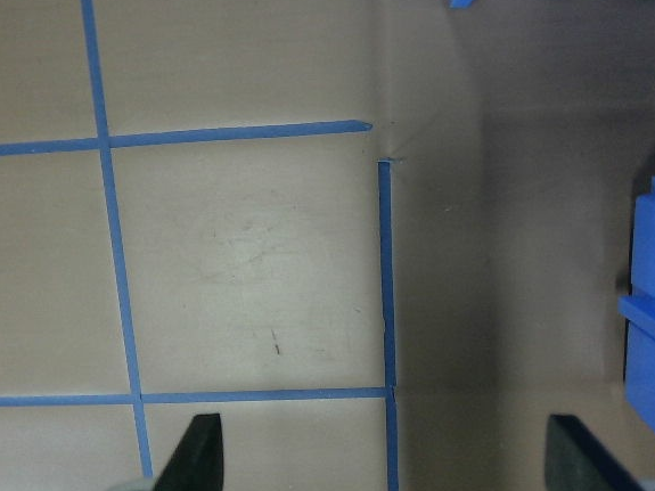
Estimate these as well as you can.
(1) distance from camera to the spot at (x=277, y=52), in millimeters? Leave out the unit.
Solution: 437
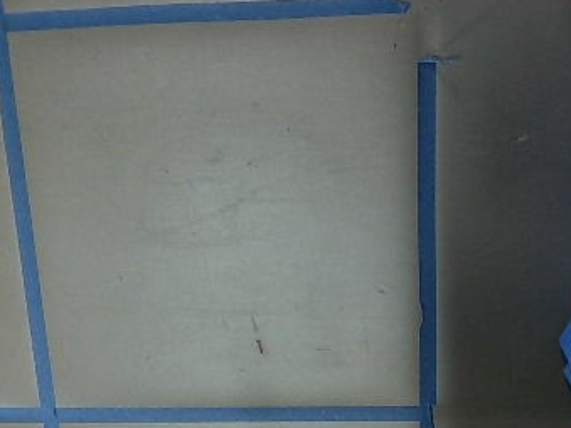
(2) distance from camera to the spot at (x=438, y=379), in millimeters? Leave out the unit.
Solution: 460
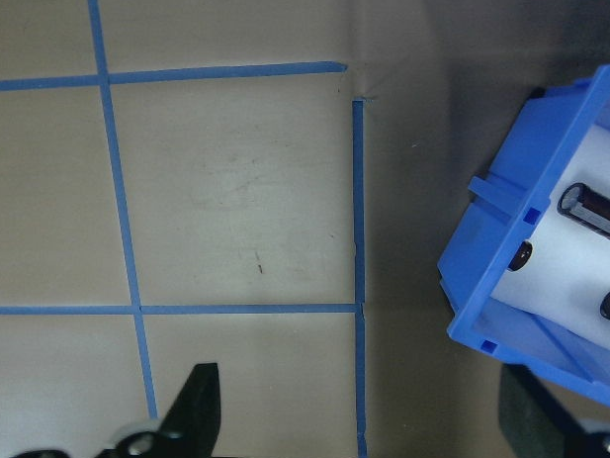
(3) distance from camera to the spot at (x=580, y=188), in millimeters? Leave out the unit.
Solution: 379
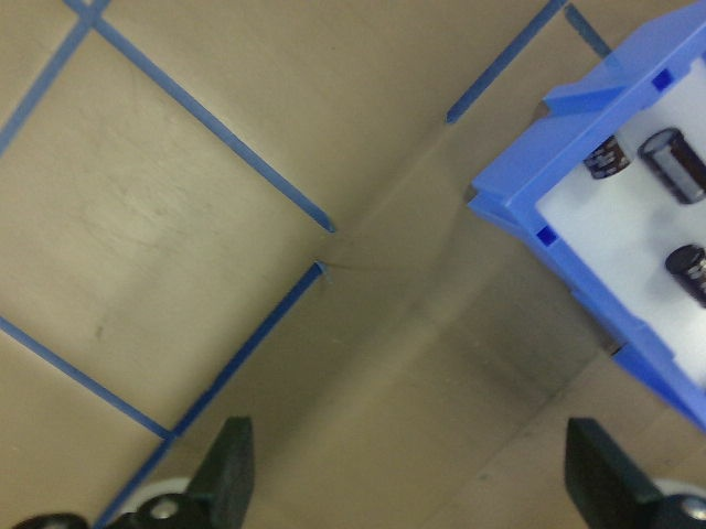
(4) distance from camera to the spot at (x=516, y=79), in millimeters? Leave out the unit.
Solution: 389
